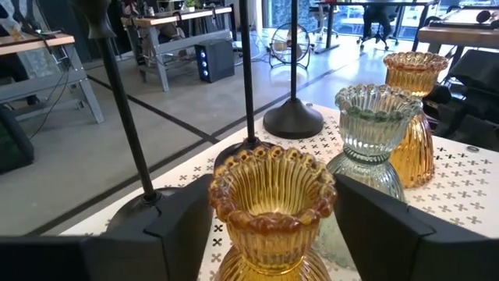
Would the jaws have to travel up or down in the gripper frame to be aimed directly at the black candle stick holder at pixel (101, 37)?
For pointing at the black candle stick holder at pixel (101, 37), the required vertical shift in gripper coordinates is up.
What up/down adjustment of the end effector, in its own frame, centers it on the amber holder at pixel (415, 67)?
The TCP, moving up or down in gripper coordinates to center on the amber holder at pixel (415, 67), needs to go 4.5 cm up.
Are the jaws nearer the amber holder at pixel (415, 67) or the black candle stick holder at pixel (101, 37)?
Comparing the amber holder at pixel (415, 67) with the black candle stick holder at pixel (101, 37), the fingertips are nearer to the black candle stick holder.
